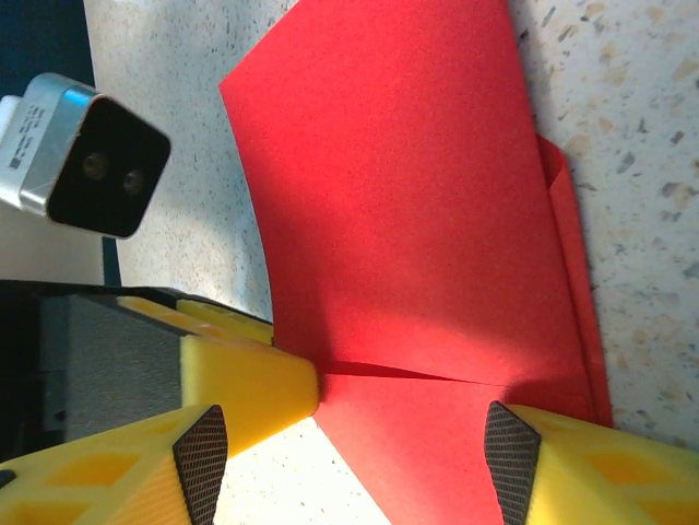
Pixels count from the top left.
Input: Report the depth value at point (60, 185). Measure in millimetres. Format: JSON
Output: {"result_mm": 129}
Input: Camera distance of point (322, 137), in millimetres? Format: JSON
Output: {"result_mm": 130}
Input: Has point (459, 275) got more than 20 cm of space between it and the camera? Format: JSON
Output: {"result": false}
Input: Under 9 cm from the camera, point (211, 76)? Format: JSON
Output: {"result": false}
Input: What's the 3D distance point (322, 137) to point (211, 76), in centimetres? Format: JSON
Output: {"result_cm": 12.4}
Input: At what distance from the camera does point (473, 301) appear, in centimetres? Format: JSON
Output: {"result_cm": 9.6}
